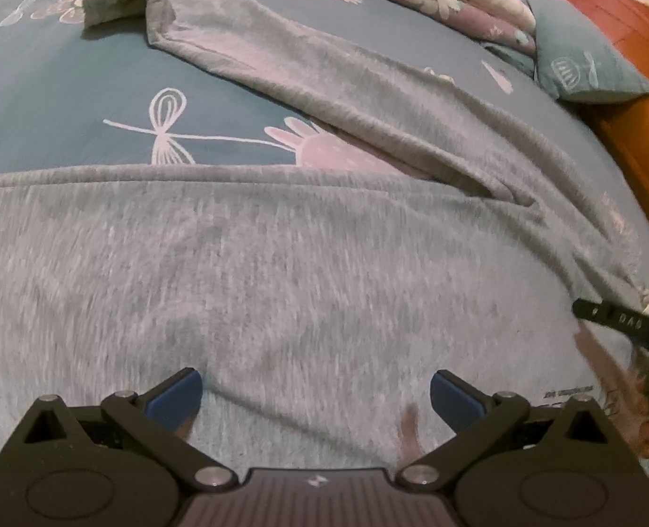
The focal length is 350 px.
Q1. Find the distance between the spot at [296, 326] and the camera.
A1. I'd estimate 16.8 centimeters.

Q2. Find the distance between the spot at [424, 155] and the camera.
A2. I'd estimate 26.4 centimeters.

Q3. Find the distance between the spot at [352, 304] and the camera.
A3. I'd estimate 18.5 centimeters.

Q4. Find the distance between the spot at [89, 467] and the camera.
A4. I'd estimate 5.0 centimeters.

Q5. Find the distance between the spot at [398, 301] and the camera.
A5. I'd estimate 19.7 centimeters.

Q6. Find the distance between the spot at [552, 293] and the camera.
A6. I'd estimate 26.2 centimeters.

